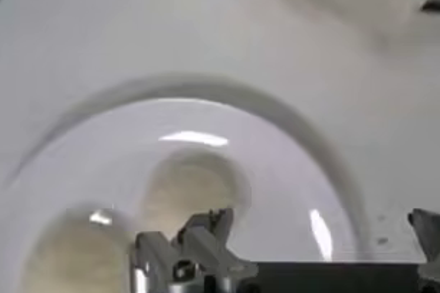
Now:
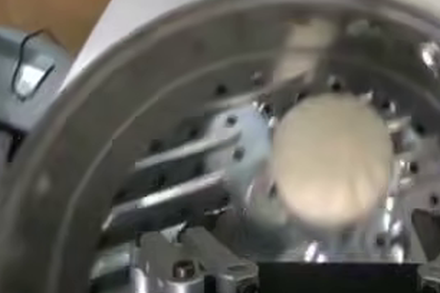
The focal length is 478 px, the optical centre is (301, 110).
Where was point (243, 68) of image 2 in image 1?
out of view
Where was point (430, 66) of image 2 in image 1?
out of view
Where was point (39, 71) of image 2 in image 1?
out of view
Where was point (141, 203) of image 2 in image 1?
out of view
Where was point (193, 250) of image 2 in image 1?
on the gripper
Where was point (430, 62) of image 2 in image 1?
out of view
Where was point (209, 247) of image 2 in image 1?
on the gripper
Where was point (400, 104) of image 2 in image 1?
out of view
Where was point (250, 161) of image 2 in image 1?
out of view
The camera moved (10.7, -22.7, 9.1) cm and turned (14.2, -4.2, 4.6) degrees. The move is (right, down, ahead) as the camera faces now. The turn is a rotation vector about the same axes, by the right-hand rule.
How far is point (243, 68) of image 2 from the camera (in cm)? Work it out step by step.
Same point in image 1: out of view, so can't triangulate
Depth ≈ 31.6 cm
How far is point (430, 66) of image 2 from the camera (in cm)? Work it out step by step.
Same point in image 1: out of view, so can't triangulate
Depth ≈ 28.7 cm
